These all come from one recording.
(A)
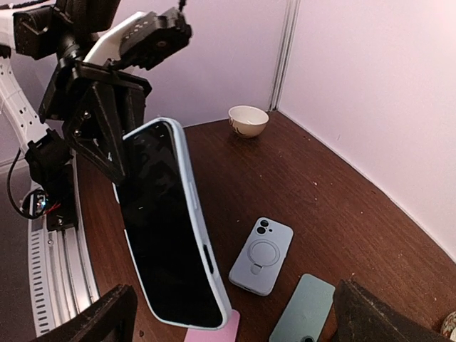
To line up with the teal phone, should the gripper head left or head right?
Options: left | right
right
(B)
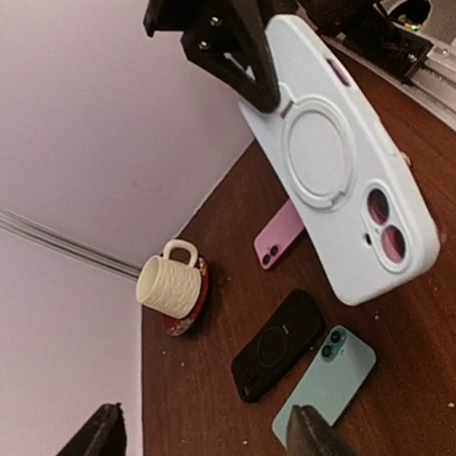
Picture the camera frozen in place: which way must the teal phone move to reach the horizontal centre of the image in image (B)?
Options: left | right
left
